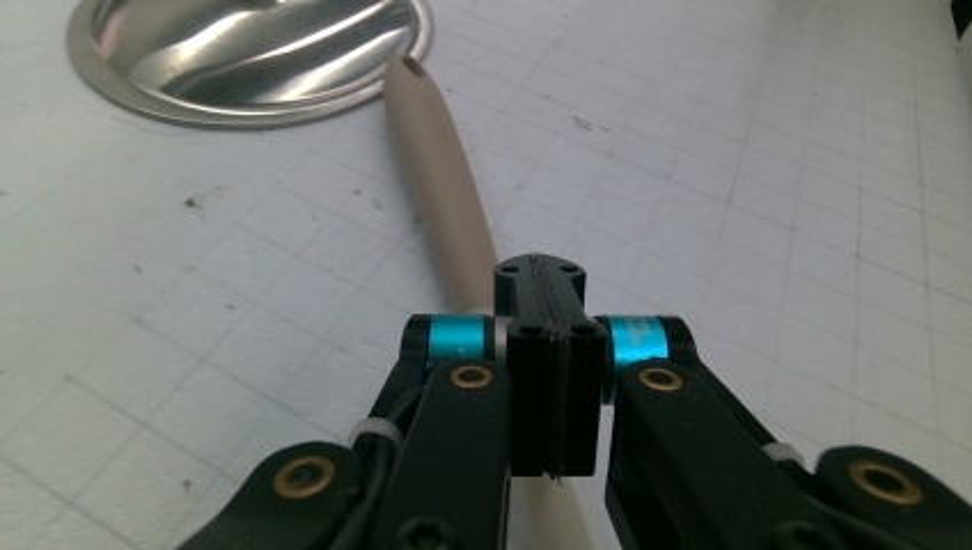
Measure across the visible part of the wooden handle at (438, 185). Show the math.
Actual size ≈ 2.0 cm
Endpoints: (414, 194), (471, 175)
Size in pixels = √((471 - 414)² + (194 - 175)²) = 60 px
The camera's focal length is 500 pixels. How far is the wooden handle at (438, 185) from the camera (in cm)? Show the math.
Distance = focal length · actual size / size in pixels = 500 · 2.0 / 60 = 16.7 cm
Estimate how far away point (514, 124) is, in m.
0.200
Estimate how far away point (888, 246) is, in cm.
18.4
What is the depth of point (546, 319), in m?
0.080
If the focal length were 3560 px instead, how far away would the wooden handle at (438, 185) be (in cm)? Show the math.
Distance = focal length · actual size / size in pixels = 3560 · 2.0 / 60 = 118.7 cm
